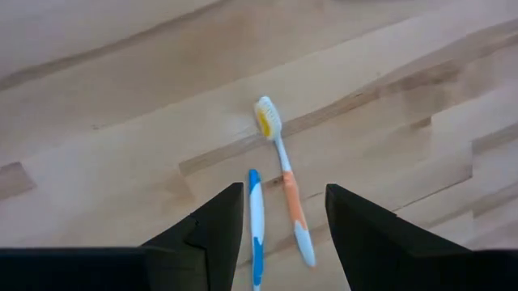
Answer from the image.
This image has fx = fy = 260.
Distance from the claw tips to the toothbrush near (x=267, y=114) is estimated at 102mm.
